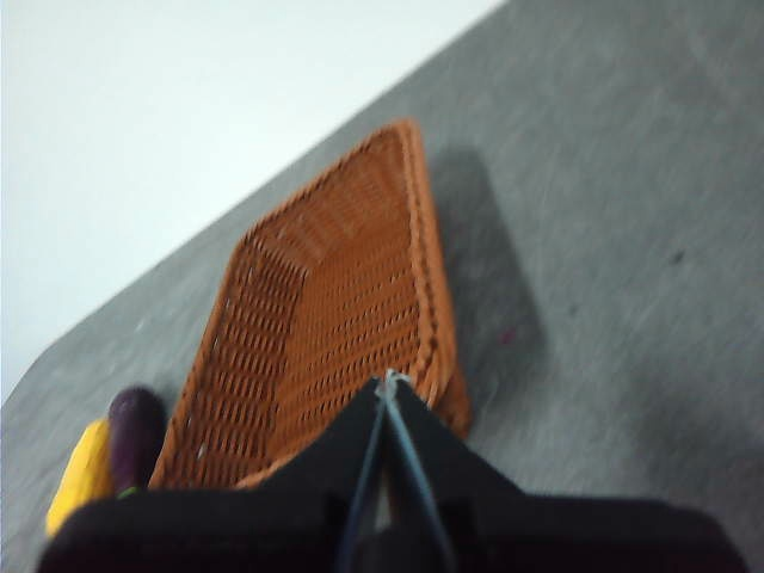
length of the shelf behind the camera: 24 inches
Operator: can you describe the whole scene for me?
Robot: the view is tilted and a bit blurry, looking over a mottled grey surface with a bright white area at the upper left. an orange-brown woven basket sits near the middle with nothing in it, and a yellow object and a dark purple one lie at the lower left. the dark jaws of a gripper come in from the bottom.
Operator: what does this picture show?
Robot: an empty woven basket on a grey surface, with a yellow item and a dark purple one beside it and a dark gripper in front.
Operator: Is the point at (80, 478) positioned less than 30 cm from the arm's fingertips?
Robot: No.
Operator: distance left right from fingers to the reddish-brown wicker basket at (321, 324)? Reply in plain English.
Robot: The sideways correction needed to align the end effector with the reddish-brown wicker basket at (321, 324) is 5.1 cm to the left.
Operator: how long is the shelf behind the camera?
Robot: the shelf behind the camera is 24 inches long.
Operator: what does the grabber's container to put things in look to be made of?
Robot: woven wicker or plastic
